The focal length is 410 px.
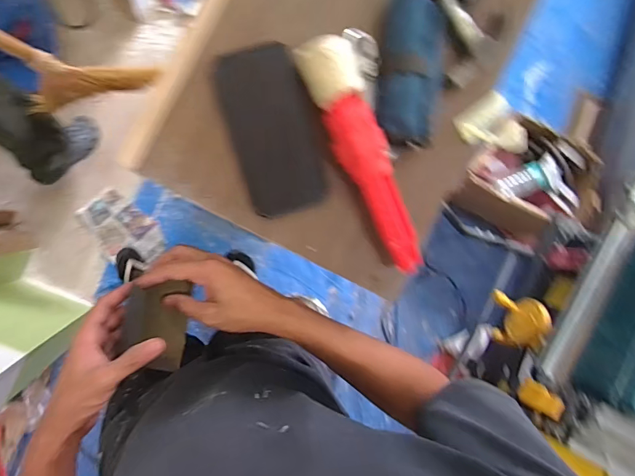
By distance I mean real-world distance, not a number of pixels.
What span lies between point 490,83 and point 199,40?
31.9 centimetres

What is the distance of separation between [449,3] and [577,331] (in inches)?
24.74

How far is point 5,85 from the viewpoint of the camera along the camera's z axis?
94.6cm

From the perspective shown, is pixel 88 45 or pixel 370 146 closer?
pixel 370 146

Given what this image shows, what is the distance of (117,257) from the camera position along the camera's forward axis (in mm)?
1306

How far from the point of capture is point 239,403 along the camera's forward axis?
1.468ft

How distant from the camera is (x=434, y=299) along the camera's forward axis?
63.79 inches

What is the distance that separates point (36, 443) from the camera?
1.247 feet

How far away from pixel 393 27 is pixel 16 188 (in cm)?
132.5

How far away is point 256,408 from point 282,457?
105 mm

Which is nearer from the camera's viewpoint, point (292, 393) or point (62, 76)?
point (292, 393)

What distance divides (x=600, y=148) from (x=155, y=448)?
1.99m

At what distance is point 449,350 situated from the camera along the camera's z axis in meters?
1.63

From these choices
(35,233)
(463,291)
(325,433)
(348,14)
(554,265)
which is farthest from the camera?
(463,291)

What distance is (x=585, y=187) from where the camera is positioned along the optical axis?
1529 millimetres

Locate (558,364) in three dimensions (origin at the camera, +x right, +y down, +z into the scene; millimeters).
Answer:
(430, 226, 788)

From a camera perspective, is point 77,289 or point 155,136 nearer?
point 155,136

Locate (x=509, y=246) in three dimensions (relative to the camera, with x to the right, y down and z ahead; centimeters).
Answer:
(61.1, 2.7, 138.6)

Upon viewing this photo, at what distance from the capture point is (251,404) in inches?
17.53

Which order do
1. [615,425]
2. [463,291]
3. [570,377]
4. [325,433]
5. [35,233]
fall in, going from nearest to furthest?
[325,433], [615,425], [570,377], [35,233], [463,291]

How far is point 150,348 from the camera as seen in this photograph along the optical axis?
0.41 metres

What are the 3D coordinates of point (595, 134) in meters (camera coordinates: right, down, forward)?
(1.142, -0.430, 1.796)

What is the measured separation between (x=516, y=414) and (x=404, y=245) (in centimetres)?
19.0
